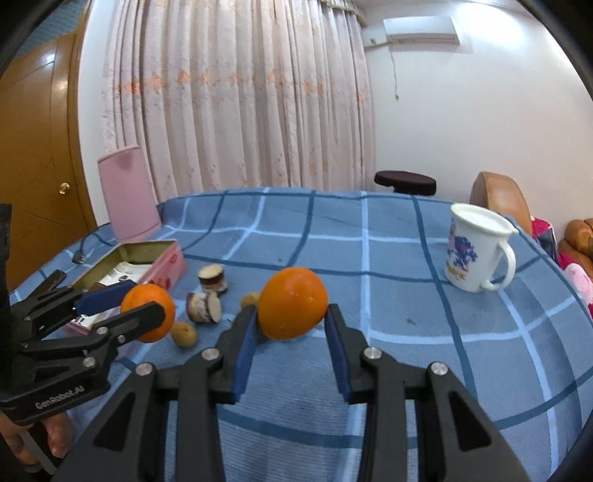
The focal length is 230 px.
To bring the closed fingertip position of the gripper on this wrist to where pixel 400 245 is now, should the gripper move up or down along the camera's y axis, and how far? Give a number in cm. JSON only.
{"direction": "up", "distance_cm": 5.1}

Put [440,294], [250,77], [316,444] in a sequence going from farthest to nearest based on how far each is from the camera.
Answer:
[250,77] > [440,294] > [316,444]

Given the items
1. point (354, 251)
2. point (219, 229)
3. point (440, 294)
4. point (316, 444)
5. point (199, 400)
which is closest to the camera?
point (199, 400)

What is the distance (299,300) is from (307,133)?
1762 mm

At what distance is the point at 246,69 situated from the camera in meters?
1.049

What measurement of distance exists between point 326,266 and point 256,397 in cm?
19.7

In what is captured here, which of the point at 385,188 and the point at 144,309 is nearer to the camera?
the point at 144,309

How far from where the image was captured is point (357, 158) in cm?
208.3

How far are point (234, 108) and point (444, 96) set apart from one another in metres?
2.043

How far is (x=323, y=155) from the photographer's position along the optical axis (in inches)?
70.14

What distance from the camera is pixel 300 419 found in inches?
5.20

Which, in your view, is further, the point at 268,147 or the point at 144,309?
the point at 268,147

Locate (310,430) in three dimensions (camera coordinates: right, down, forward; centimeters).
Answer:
(1.4, 12.4, 12.3)

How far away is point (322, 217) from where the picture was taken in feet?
1.367

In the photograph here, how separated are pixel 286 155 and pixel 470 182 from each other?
1.871 m

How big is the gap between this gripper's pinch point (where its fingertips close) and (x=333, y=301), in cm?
12.4

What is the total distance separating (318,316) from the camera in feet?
0.351

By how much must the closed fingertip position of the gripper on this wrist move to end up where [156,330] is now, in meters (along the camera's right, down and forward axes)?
(-0.095, 0.018, 0.004)

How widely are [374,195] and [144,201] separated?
0.513m

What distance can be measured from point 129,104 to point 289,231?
3.461 ft

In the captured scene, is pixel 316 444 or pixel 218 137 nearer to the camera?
pixel 316 444

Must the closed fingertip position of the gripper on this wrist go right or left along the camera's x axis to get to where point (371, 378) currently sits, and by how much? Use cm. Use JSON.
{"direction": "right", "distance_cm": 2.8}

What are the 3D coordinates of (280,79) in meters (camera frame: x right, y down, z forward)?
(-0.061, -1.198, 1.226)

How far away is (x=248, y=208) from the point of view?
0.467 m

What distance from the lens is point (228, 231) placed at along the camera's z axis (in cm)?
43.2

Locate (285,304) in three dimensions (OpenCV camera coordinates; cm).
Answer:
(-0.2, 2.3, 10.4)

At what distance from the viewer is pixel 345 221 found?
401 mm
